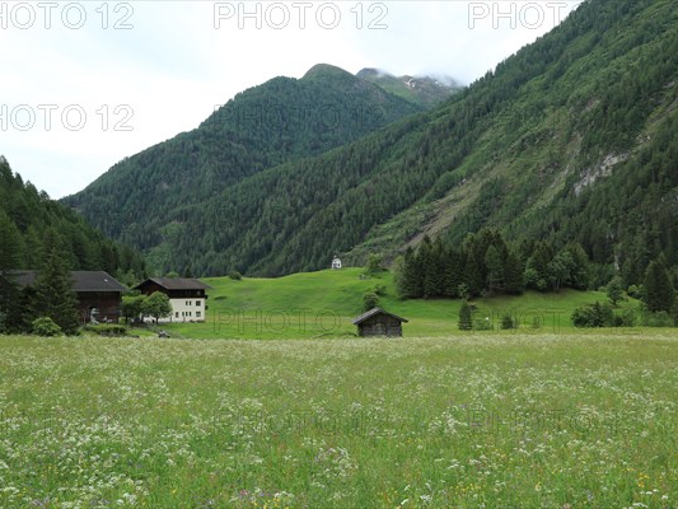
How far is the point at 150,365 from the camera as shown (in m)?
29.3

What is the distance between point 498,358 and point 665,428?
2007cm

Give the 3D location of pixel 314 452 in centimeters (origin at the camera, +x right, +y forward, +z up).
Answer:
(-54, 1209, -446)

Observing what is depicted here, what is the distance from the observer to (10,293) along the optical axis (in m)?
65.5

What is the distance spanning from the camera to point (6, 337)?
146ft

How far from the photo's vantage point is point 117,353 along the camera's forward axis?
3545cm

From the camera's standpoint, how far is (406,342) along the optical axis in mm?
51817

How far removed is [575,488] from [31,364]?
26.6 metres

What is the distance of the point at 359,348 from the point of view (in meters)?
44.7

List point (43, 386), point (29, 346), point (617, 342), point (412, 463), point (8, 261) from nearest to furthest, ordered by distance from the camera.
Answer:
point (412, 463) < point (43, 386) < point (29, 346) < point (617, 342) < point (8, 261)

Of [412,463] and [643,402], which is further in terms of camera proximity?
[643,402]

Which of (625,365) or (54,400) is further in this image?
(625,365)

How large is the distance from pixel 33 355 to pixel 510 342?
37.0 meters

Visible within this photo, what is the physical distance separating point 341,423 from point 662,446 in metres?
7.90

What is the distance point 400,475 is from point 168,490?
4.34 meters

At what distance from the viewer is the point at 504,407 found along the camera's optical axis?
1716 cm

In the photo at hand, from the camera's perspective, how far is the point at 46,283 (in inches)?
2439

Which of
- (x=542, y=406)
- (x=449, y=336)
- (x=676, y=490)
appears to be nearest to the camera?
(x=676, y=490)

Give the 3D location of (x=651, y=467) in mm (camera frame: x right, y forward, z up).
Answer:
(6155, 10568, -4193)

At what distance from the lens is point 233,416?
16.0m

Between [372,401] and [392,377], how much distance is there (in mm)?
6831

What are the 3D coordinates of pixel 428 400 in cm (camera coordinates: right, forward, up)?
(308, 1858, -504)

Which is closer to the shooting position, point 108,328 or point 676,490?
point 676,490
